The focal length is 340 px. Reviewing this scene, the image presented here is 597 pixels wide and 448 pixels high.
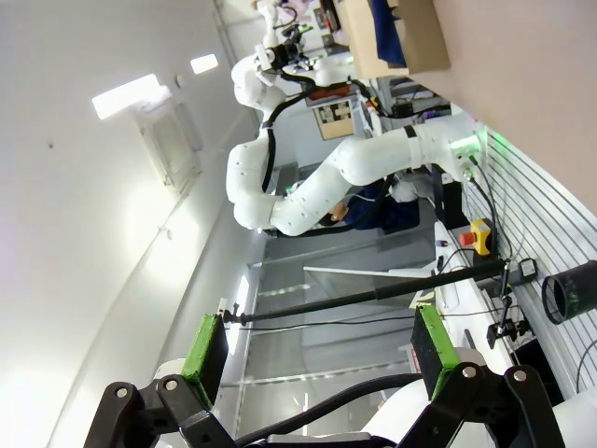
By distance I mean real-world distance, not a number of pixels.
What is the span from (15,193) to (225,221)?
2.65 m

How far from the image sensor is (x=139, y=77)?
265.3 centimetres

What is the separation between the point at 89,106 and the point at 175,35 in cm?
206.1

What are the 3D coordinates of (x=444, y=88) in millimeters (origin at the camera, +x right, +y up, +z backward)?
(298, 293, -614)

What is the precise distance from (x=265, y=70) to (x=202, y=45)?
414.9cm

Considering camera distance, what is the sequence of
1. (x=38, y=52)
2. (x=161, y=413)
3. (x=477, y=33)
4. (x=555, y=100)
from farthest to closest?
(x=38, y=52), (x=477, y=33), (x=555, y=100), (x=161, y=413)

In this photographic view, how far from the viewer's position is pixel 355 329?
129.00 inches

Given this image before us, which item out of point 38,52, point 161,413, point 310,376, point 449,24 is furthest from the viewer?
point 310,376

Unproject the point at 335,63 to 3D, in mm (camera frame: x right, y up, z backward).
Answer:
(255, 1179, -2202)

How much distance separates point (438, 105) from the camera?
7.270 ft

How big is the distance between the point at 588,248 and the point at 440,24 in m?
0.47

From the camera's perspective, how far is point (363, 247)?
425.1 cm

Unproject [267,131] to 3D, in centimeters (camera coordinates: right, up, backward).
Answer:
(-9.9, 30.7, -101.6)

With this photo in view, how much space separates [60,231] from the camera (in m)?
1.62

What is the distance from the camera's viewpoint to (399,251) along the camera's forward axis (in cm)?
399.5

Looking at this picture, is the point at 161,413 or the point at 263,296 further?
the point at 263,296

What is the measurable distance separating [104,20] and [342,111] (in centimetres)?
240.3

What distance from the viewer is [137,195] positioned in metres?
2.43

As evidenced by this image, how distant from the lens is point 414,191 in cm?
274.5

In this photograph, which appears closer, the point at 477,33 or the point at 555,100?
the point at 555,100

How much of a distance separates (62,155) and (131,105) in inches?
39.14

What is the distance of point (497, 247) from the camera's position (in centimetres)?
84.9

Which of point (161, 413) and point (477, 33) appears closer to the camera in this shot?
point (161, 413)
